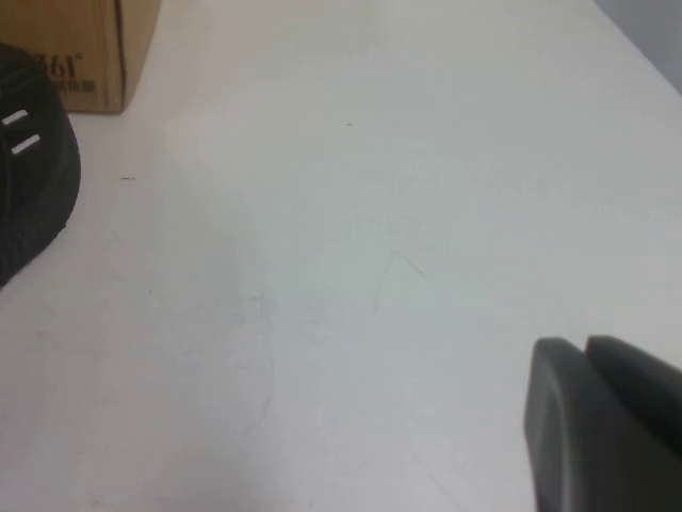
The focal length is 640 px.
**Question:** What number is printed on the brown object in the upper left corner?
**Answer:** 361, with a degree sign

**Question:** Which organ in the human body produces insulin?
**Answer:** Insulin is produced by the pancreas.

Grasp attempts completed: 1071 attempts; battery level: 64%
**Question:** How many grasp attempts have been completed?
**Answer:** A total of 1071 grasp attempts have been completed.

**Question:** How far is the point at (549, 371) from me, looking through this camera? Round it.
**Answer:** 11cm.

**Question:** Estimate, in the real 3D scene, the distance from the padded shoe box at (80, 48) to the point at (172, 372). Round it.
**Answer:** 19cm.

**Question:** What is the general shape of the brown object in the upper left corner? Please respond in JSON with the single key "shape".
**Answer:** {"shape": "rectangular box"}

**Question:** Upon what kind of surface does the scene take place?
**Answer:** A scuffed, plain white surface

